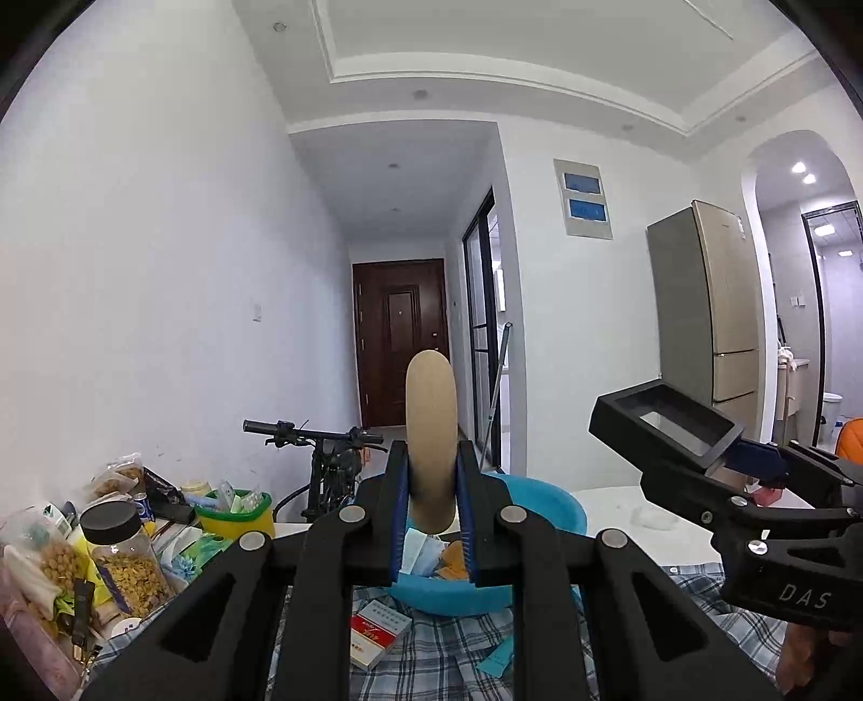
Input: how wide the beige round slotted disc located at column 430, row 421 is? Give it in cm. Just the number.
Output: 1.8
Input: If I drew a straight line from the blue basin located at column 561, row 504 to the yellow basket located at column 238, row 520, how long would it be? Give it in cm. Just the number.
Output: 50.8
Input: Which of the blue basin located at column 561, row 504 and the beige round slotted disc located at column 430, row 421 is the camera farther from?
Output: blue basin
